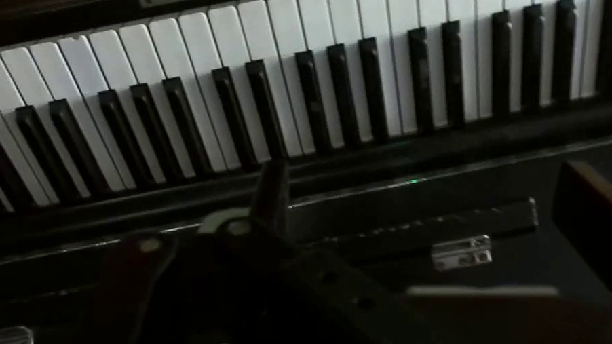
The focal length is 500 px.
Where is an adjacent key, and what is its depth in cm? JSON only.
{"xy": [109, 100], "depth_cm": 40.8}
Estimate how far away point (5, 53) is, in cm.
38.7
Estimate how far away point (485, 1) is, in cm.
40.3
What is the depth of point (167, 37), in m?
0.393
